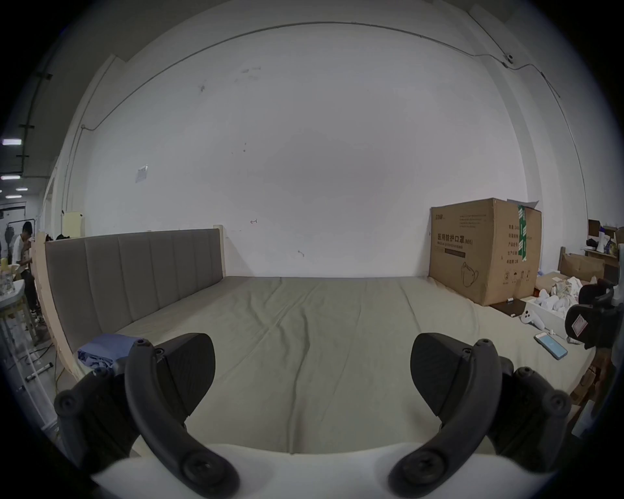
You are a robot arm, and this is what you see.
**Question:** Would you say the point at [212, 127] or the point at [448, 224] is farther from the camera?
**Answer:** The point at [212, 127]

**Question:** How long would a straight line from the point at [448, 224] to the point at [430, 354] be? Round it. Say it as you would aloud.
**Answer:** One hundred eighteen centimetres

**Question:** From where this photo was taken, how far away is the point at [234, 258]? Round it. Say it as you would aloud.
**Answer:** One hundred thirty centimetres

